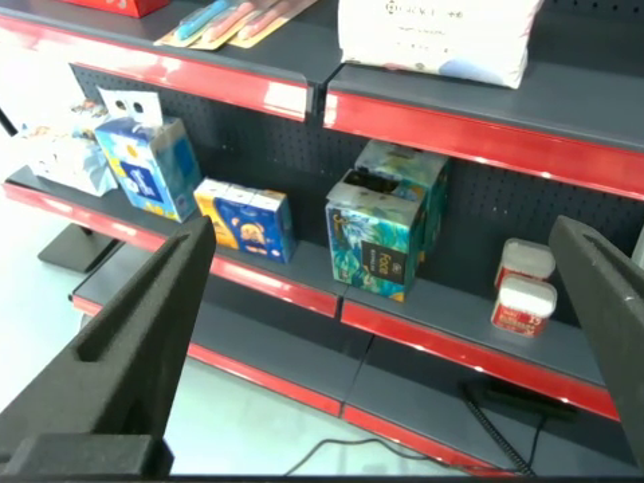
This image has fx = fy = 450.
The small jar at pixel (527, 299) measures 8 centimeters across.
